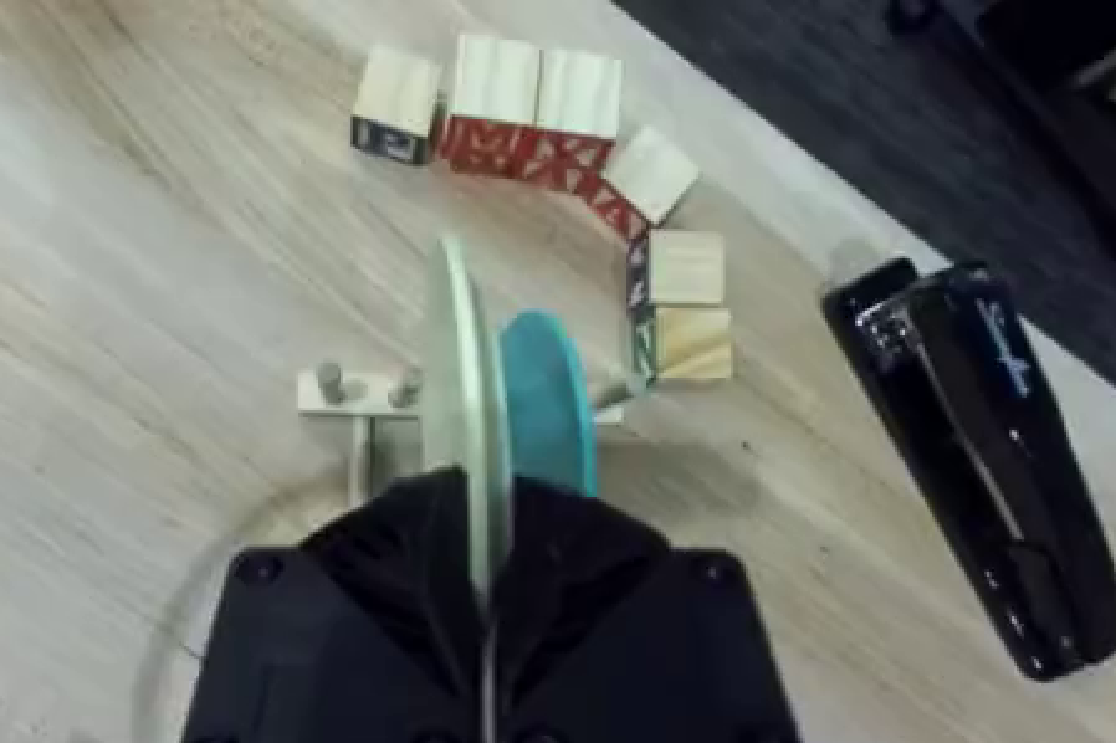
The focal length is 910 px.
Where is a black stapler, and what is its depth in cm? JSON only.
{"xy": [987, 473], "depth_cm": 35.3}
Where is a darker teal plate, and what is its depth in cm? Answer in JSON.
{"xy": [548, 408], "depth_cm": 27.2}
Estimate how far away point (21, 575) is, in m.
0.336
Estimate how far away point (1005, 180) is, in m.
1.374
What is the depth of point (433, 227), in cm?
36.9
